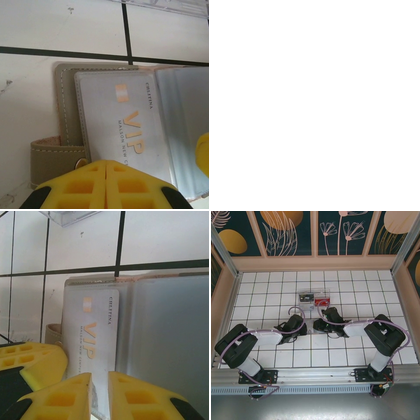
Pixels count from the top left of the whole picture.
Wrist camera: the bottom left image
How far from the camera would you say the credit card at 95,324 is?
12.2 cm.
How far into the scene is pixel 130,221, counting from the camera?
I'd estimate 11.4 cm.
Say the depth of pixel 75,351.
The depth is 13.5 cm.
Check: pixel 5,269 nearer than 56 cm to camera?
Yes
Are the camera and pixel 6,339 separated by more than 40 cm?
No
